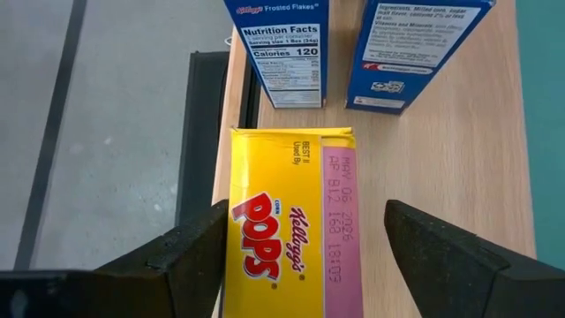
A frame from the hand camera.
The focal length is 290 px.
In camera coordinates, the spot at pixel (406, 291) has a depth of 19.0 cm.
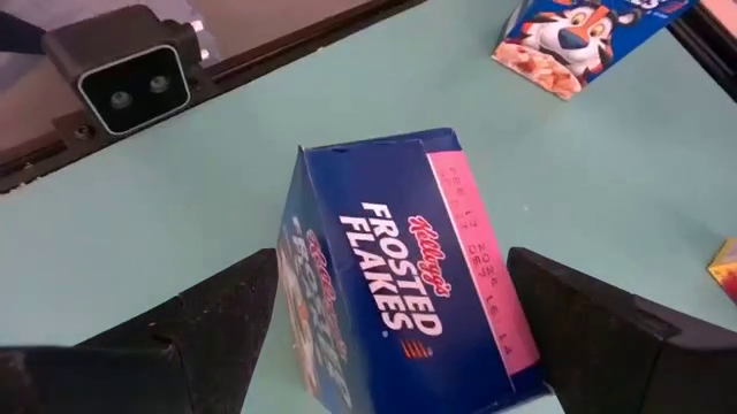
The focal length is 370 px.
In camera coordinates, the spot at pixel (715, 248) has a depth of 29.6 cm.
